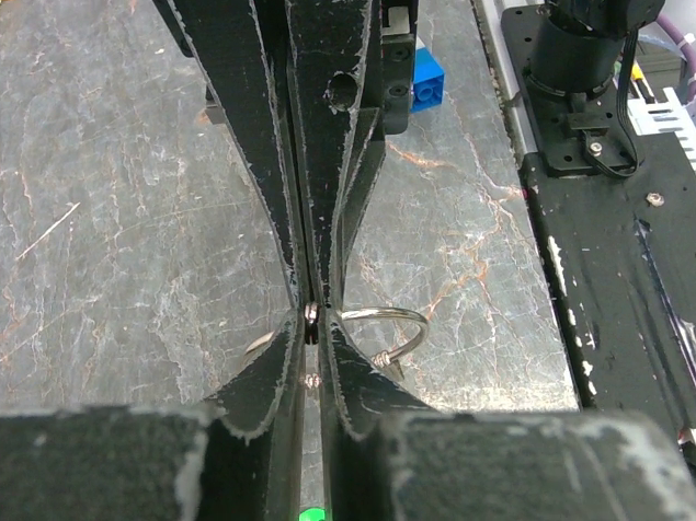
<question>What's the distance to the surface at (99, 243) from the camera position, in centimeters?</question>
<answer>37.5</answer>
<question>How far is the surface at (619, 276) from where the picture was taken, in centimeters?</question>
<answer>32.5</answer>
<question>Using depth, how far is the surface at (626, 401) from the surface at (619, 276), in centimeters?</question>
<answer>8.3</answer>
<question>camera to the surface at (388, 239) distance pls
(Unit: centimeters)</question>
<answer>35.5</answer>
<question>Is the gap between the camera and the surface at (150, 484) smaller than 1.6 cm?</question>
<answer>nope</answer>
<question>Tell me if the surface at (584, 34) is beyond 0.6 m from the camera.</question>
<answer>nope</answer>
